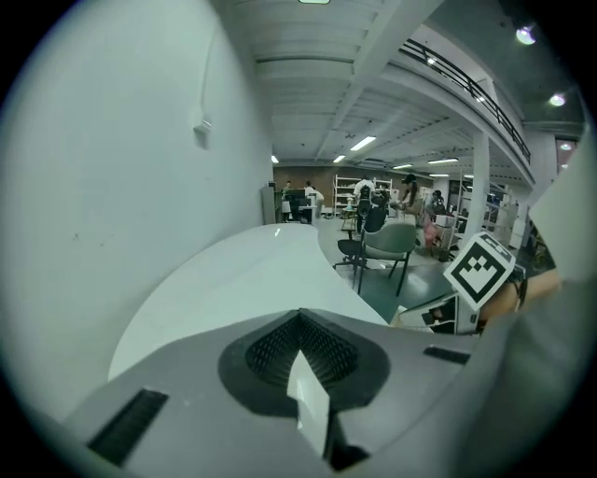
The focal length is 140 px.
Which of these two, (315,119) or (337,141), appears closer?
(315,119)

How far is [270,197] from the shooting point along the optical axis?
5.176ft

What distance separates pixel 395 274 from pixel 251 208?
6.428 feet

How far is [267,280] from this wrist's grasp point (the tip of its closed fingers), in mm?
302

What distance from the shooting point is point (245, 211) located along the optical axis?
3.707 ft

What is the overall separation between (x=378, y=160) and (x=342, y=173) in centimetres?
153.5

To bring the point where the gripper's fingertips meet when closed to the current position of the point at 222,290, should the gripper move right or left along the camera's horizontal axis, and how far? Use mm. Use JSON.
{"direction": "left", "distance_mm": 208}

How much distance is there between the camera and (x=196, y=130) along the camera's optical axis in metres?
0.445

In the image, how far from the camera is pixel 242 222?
42.09 inches

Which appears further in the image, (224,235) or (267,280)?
(224,235)

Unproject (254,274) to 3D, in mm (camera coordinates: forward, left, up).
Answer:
(419, 135, -105)

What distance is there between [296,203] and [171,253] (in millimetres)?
3739

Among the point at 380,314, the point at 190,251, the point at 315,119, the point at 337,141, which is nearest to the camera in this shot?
the point at 190,251

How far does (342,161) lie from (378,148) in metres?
1.363

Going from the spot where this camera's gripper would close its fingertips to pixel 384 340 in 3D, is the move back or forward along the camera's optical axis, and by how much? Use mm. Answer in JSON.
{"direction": "back", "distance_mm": 57}

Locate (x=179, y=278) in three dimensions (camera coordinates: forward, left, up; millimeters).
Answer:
(364, 378, -123)

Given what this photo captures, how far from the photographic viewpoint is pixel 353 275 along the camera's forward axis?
1695 mm

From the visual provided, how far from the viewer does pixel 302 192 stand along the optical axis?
4.120 meters

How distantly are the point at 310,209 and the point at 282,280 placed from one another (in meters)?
4.256

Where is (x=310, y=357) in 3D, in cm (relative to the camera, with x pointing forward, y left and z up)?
(8.3, -0.9, -8.3)

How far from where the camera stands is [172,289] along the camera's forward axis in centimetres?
31.1

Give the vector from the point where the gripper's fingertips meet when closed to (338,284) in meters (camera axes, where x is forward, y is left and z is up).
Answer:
(0.262, -0.103, -0.069)

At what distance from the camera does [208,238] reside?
2.042 feet

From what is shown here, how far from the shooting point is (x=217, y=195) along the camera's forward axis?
2.292 ft

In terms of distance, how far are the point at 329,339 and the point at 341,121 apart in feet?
12.538

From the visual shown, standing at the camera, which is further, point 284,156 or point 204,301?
point 284,156

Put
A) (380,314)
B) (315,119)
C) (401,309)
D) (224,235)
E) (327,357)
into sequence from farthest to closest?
(315,119)
(380,314)
(224,235)
(401,309)
(327,357)
